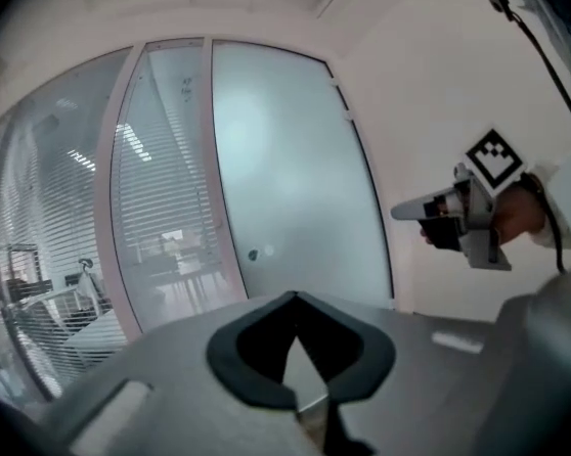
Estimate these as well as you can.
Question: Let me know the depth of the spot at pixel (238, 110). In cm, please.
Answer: Approximately 56.0 centimetres.

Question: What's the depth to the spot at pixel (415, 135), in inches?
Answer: Depth: 16.6 inches.

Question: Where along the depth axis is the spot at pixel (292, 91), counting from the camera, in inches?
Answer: Maybe 26.5 inches.

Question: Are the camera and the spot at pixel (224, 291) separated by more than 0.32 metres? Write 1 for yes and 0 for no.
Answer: 1

